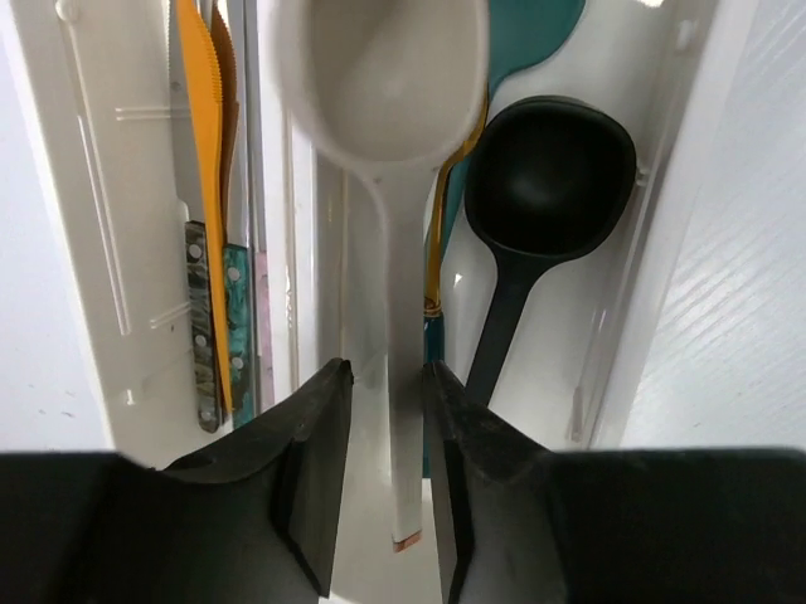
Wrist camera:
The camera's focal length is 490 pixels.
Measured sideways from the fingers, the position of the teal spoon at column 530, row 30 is 4.2 cm right.
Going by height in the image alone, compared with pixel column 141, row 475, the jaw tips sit higher.
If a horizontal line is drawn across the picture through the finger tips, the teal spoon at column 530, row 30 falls above it.
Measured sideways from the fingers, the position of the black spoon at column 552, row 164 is 4.7 cm right.
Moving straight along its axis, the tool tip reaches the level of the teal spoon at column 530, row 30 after 7.0 cm.
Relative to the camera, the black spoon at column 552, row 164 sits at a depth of 13.9 cm.
